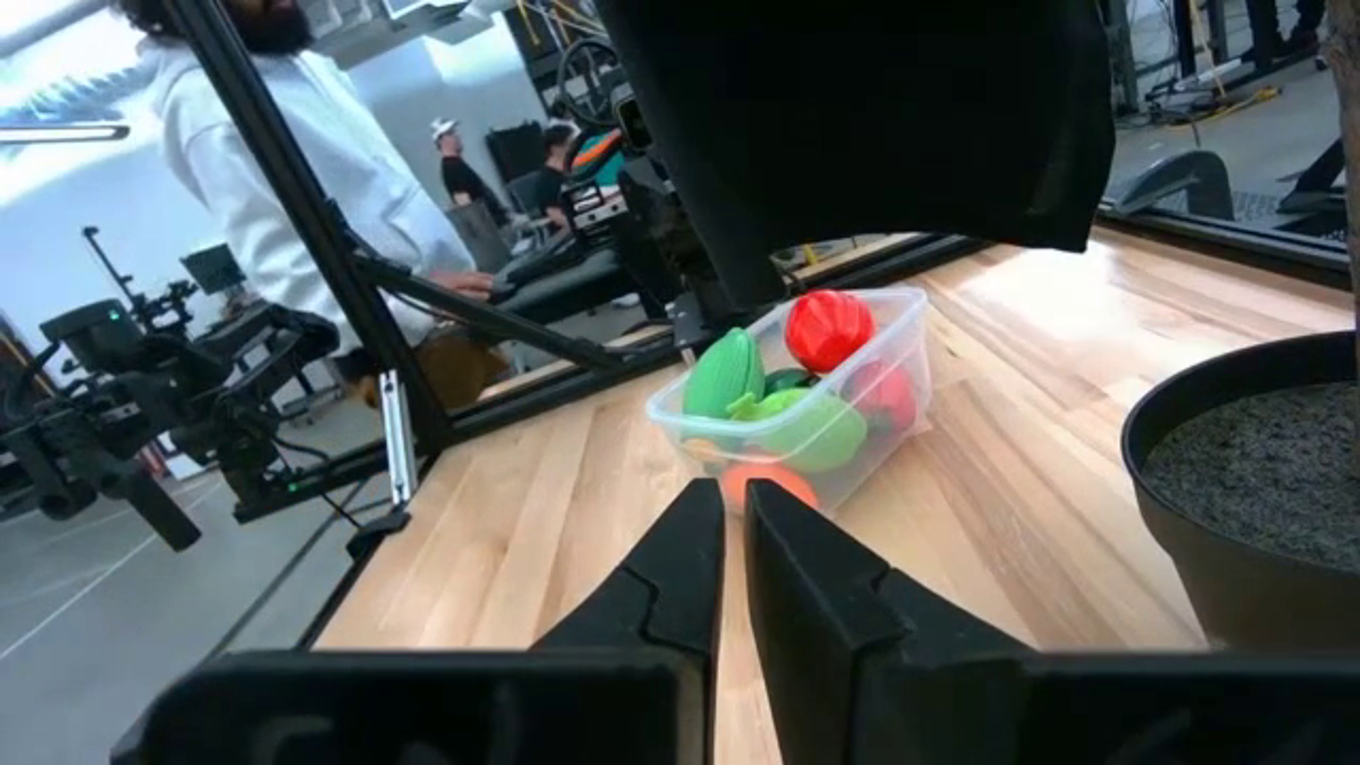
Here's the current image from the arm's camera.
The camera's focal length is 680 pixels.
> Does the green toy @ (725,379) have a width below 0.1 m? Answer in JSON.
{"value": true}
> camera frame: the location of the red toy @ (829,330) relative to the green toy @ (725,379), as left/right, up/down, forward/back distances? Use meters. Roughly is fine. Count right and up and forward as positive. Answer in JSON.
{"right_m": 0.07, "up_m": 0.03, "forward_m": 0.02}
